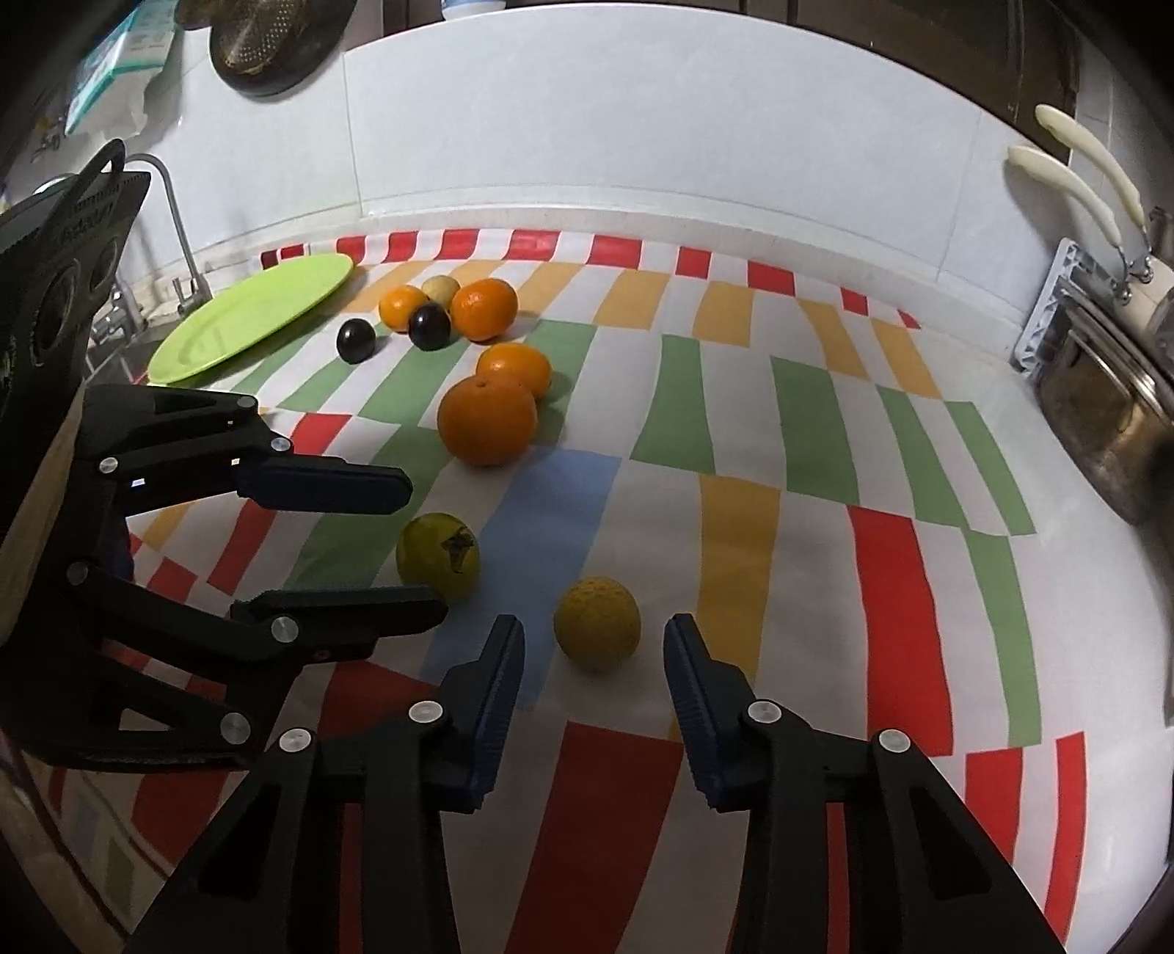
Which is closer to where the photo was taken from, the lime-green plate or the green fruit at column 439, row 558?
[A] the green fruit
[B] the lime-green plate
[A]
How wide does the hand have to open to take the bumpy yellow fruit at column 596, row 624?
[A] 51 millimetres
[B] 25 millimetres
[B]
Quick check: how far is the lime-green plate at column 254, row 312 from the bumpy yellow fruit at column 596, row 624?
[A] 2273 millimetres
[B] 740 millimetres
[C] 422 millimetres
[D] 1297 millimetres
[C]
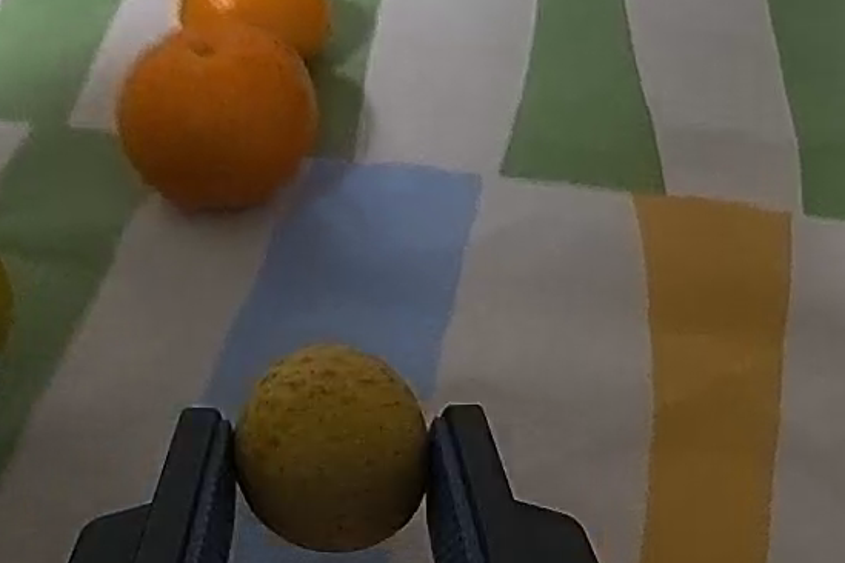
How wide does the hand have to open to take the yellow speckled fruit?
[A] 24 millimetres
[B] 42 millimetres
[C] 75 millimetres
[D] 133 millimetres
[A]
